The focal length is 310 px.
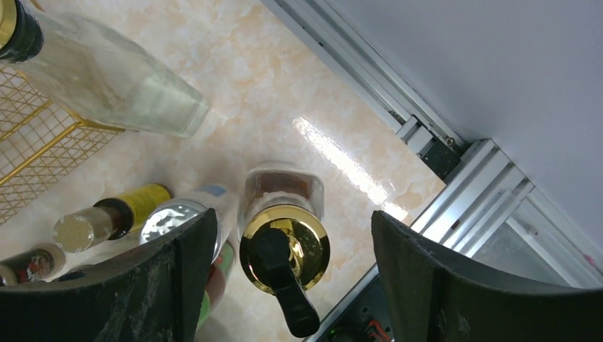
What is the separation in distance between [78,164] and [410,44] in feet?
1.35

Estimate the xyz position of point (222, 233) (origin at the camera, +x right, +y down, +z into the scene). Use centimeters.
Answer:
(-6.4, 4.8, 24.6)

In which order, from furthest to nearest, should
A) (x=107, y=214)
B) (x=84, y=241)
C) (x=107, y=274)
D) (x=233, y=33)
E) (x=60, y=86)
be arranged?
(x=233, y=33)
(x=107, y=214)
(x=84, y=241)
(x=60, y=86)
(x=107, y=274)

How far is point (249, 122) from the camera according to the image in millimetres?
370

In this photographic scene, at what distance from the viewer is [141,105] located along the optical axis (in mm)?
210

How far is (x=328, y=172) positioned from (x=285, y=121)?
81mm

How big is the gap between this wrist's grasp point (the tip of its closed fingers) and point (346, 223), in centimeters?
24.9

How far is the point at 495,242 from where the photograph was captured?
40.4 cm

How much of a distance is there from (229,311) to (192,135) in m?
0.22

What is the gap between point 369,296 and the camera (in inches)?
15.24

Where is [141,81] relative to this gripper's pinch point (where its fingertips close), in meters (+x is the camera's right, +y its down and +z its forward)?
(-0.096, -0.078, 0.042)

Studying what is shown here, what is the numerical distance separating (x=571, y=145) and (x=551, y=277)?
21.6cm

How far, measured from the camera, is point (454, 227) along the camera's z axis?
1.314ft

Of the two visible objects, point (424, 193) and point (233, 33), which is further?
point (424, 193)

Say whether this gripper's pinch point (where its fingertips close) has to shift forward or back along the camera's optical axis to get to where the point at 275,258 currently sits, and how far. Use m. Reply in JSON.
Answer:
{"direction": "back", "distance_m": 0.065}

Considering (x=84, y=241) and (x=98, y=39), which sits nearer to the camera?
(x=98, y=39)

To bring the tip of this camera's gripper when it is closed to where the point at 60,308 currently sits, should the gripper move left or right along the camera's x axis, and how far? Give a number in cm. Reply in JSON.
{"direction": "left", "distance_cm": 3.7}

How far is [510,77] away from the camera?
28.4cm

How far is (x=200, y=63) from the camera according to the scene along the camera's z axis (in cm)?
36.1

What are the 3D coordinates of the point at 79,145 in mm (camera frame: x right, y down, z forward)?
(-258, -32, 352)

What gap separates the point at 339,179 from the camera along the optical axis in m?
0.38

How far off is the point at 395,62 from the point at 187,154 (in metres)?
0.29

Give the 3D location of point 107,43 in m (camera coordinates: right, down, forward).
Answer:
(-0.104, -0.069, 0.163)

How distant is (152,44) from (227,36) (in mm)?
88

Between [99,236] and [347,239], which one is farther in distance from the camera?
[347,239]

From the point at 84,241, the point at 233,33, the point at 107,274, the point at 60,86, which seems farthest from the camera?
the point at 233,33

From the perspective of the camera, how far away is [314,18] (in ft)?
1.31
